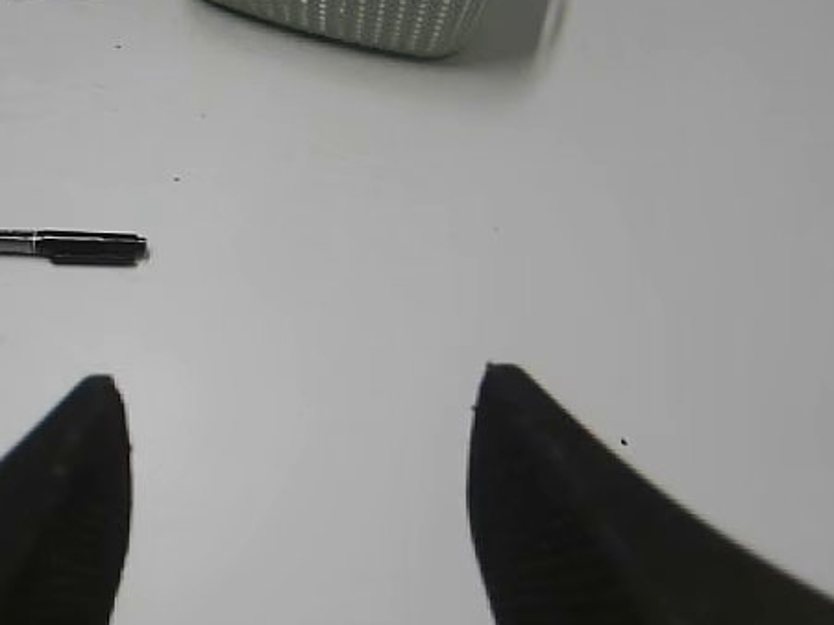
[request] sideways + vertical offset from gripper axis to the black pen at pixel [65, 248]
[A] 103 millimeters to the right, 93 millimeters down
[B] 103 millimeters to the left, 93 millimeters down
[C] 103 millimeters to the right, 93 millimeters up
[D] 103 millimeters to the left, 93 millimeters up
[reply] B
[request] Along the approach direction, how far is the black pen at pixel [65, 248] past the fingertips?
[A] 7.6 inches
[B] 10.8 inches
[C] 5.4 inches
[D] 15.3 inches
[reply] B
